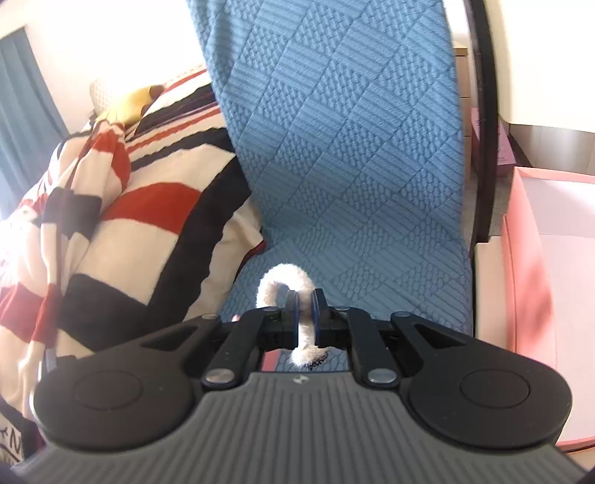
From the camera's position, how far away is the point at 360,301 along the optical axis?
0.355 m

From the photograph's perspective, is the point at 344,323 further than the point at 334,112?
No

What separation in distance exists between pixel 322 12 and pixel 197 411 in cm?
38.3

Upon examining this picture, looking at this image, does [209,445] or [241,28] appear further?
[241,28]

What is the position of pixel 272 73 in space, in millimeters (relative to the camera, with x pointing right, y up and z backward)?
(-45, 237, -340)

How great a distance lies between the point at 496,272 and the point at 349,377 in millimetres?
374

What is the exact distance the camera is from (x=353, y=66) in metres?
0.293

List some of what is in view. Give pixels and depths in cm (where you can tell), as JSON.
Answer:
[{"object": "bedspread", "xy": [350, 156], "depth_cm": 37.6}, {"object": "pink box", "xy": [550, 298]}]

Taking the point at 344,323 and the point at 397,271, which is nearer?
the point at 344,323

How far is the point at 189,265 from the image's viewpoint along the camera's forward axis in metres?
0.385

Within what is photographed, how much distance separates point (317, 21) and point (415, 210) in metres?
0.299

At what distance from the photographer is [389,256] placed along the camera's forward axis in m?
0.393

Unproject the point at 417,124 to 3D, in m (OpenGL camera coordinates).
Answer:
(0.141, 0.144, -0.303)

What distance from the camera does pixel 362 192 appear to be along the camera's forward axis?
40.8cm

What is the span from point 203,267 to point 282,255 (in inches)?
5.13

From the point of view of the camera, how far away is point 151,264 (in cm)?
34.4

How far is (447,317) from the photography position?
0.298m

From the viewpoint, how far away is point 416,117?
0.297 meters
